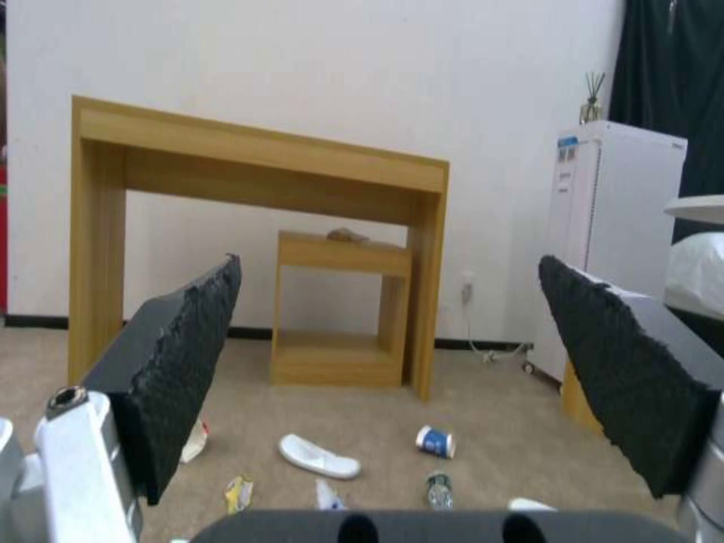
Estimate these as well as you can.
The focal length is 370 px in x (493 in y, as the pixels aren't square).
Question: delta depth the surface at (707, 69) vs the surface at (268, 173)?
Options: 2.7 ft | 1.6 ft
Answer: 2.7 ft

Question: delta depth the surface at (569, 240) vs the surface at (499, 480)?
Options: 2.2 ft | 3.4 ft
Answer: 2.2 ft

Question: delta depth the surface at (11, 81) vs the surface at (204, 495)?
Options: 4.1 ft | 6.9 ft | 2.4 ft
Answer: 2.4 ft

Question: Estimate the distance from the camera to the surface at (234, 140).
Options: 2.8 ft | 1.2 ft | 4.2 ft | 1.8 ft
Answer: 4.2 ft

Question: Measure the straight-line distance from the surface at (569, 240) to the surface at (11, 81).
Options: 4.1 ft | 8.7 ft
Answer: 8.7 ft

